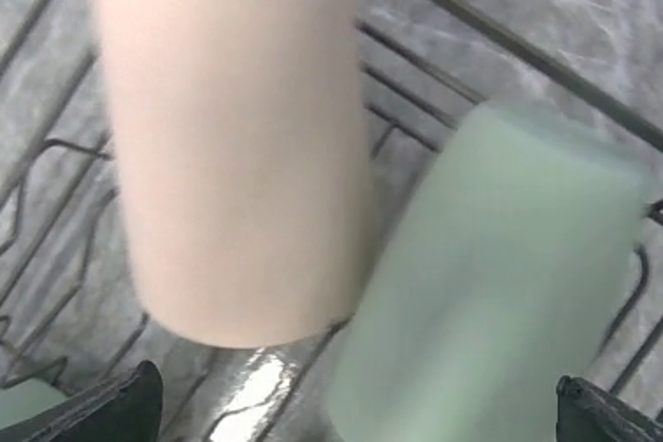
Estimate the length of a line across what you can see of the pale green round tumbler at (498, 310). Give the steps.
Real size: about 6.7 cm
Endpoints: (382, 259), (595, 353)
Size in pixels = sqrt((595 - 382)^2 + (353 - 259)^2) = 233 px
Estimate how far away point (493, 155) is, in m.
0.175
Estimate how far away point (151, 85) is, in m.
0.170
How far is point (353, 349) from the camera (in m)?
0.212
